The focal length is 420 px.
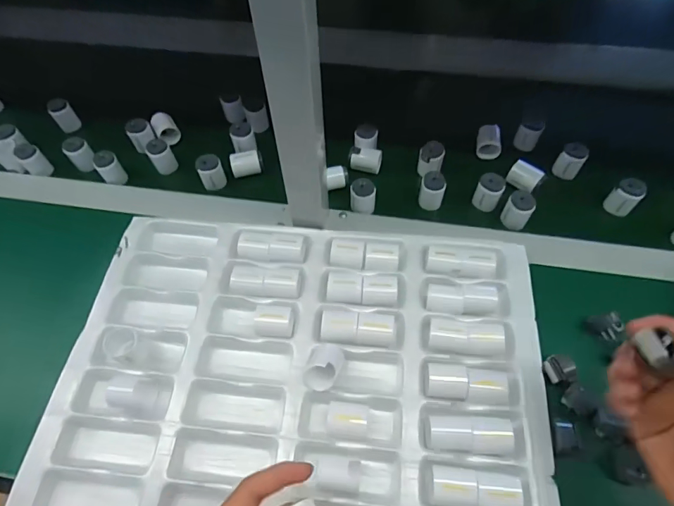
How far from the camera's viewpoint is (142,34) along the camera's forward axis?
1.524 meters

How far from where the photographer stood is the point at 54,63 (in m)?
0.785

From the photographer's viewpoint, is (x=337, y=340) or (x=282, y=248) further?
(x=282, y=248)

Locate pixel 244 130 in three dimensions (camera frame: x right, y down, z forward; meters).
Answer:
(-0.122, -0.162, 0.559)

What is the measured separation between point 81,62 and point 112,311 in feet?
1.973

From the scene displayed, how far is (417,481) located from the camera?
36.0 cm

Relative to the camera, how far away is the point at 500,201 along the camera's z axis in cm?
52.9

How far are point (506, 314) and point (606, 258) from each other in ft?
0.749

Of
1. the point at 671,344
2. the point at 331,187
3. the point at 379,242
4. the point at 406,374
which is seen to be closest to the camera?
the point at 671,344

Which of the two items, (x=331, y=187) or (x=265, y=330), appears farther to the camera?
(x=331, y=187)

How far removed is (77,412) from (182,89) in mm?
750

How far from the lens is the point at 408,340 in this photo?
1.387 ft

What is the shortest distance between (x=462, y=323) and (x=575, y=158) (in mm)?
272

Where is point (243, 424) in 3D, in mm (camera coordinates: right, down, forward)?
(-89, 163, 403)

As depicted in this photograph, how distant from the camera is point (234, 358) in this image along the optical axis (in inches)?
16.98

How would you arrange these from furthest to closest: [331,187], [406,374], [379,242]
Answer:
[331,187] > [379,242] > [406,374]

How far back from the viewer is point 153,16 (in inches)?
59.02

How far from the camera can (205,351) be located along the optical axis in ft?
1.399

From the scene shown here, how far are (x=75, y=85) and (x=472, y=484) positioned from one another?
0.915 metres

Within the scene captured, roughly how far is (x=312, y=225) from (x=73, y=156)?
13.45 inches

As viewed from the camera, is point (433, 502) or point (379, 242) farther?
point (379, 242)

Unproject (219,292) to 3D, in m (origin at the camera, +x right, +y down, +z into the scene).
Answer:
(-0.126, 0.043, 0.455)

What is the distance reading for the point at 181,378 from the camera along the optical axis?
409mm
